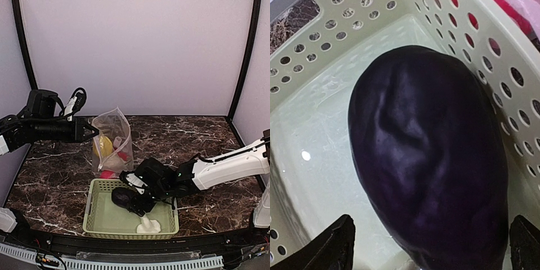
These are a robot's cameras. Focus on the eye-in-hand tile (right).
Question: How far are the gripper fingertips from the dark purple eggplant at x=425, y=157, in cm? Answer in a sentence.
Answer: The separation between the fingertips and the dark purple eggplant at x=425, y=157 measures 4 cm.

